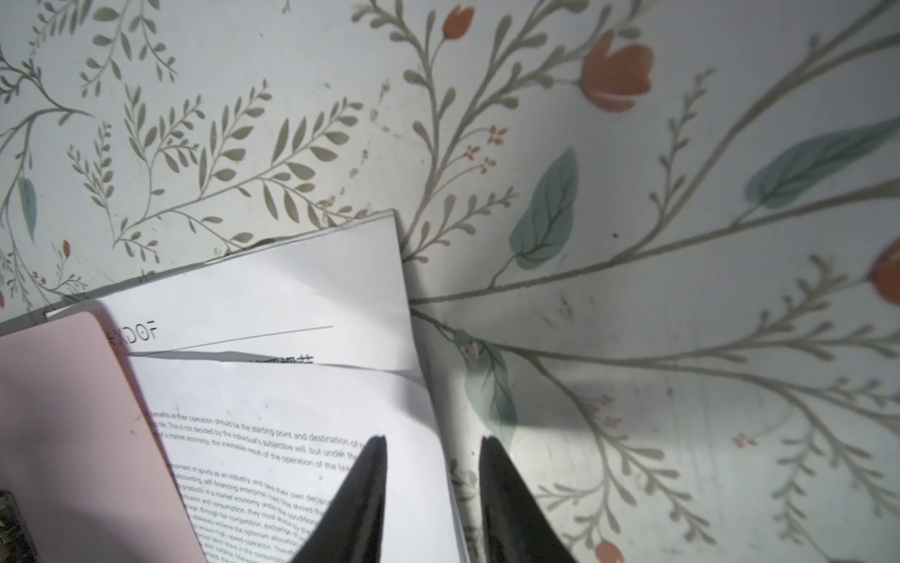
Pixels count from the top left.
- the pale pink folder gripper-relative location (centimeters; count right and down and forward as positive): [-21, 10, 6]
